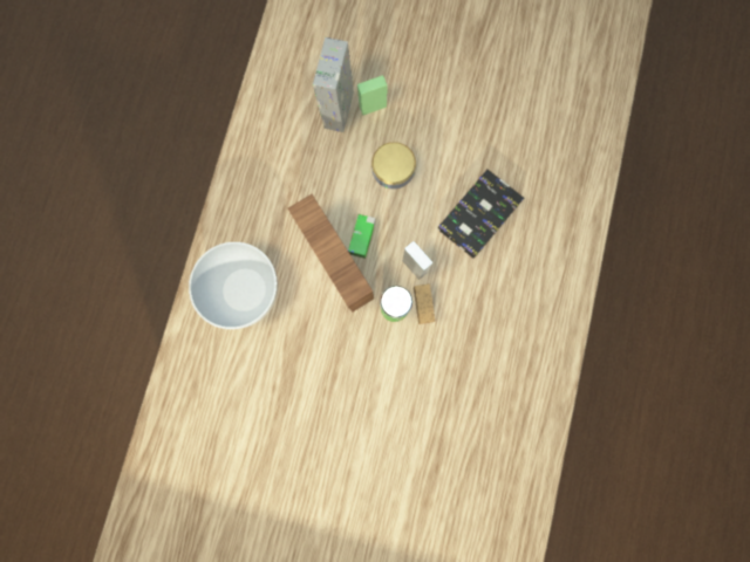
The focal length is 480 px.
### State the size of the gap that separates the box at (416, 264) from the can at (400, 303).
Around 44 mm

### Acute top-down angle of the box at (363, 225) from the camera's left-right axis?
Around 75°

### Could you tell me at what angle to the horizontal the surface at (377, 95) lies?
Around 90°

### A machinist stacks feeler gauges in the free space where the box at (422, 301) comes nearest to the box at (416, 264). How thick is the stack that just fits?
Around 14 mm

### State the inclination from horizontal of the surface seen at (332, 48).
Around 0°

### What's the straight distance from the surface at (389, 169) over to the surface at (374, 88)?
Around 147 mm

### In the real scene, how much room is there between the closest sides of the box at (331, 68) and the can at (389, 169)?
Around 82 mm

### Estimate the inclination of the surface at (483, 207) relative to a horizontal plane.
Around 0°

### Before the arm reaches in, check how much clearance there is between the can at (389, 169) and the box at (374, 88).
Around 83 mm

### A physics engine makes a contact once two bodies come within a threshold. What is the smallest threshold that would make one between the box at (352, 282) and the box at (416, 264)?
Around 83 mm

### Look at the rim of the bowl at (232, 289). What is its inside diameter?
Around 148 mm

